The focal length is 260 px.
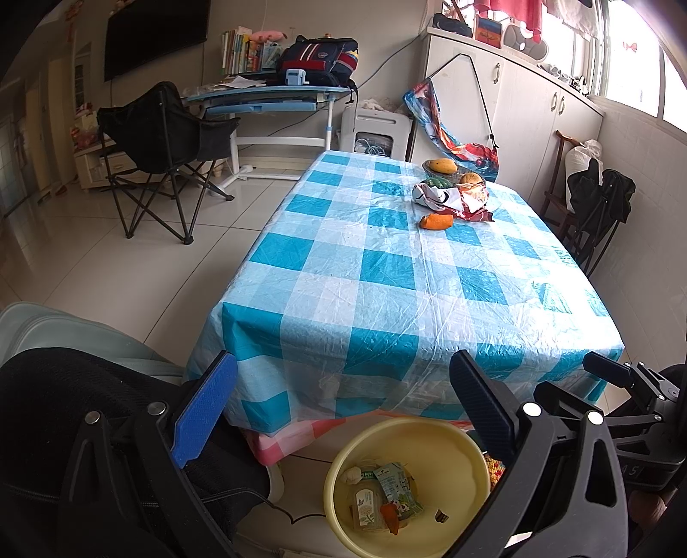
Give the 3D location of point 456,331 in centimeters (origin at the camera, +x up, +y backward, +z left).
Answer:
(-4.5, -20.7, -9.7)

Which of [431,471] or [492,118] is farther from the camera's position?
[492,118]

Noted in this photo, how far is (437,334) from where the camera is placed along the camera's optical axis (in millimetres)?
205

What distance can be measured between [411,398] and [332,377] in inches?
3.58

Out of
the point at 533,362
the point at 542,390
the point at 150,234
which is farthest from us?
the point at 150,234

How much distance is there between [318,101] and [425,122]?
0.52m

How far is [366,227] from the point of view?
32.4 cm

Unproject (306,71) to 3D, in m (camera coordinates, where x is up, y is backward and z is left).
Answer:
(0.859, -0.845, 0.145)

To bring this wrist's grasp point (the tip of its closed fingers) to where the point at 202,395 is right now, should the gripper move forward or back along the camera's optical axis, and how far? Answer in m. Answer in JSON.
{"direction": "back", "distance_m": 0.054}

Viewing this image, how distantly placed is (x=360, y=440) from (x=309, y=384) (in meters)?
0.12

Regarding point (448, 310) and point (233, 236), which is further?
point (233, 236)

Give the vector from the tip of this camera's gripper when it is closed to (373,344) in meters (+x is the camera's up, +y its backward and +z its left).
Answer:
(-0.016, -0.069, -0.025)

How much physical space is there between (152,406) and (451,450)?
0.39 metres

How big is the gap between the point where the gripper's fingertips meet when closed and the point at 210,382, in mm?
67

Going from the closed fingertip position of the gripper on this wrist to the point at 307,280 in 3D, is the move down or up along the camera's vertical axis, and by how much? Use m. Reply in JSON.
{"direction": "up", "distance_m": 0.033}

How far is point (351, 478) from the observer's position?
0.39 meters

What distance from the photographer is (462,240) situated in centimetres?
32.7

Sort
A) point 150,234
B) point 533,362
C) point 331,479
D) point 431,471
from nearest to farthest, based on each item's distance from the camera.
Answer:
point 533,362, point 331,479, point 431,471, point 150,234

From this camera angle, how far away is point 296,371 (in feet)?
0.76

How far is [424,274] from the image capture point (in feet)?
0.86

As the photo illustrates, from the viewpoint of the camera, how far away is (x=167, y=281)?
80.0cm

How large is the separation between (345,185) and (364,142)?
101.6 cm

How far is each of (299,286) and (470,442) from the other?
0.30 metres

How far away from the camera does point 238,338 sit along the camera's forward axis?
8.26 inches

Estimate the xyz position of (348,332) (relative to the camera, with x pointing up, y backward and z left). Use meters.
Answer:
(-0.041, -0.201, -0.005)

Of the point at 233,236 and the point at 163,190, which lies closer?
the point at 233,236

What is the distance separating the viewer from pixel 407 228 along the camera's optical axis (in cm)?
33.3
